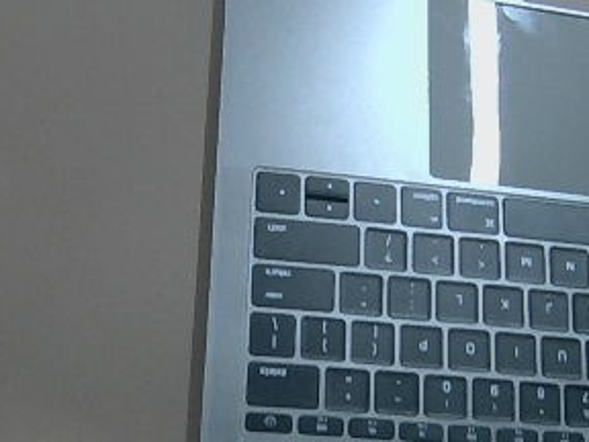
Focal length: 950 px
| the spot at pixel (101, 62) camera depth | 383 millimeters |
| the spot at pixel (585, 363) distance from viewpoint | 367 millimeters |
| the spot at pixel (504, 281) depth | 373 millimeters |
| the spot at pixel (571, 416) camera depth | 357 millimeters |
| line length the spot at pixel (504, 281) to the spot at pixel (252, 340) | 104 millimeters |
